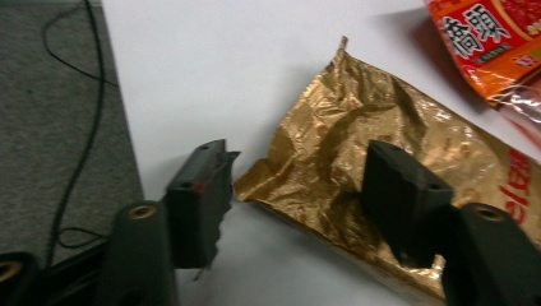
(1) What's the camera's distance to the gold packet at [342, 148] (cm)?
Solution: 9.9
(2) Which is the closer of the two, pixel [484, 109] or pixel [81, 199]?
Solution: pixel [484, 109]
(3) How much distance separates the camera from the orange packet at [491, 38] (cm)?
Solution: 19.3
(4) distance the orange packet at [491, 38] and pixel [235, 102]
Use cm.
Solution: 19.2
(5) Report the depth value at pixel [235, 102]. Use cm.
Solution: 12.9
(6) is pixel [266, 46] behind pixel [311, 242] depth-wise
Return a boolean.
Solution: true
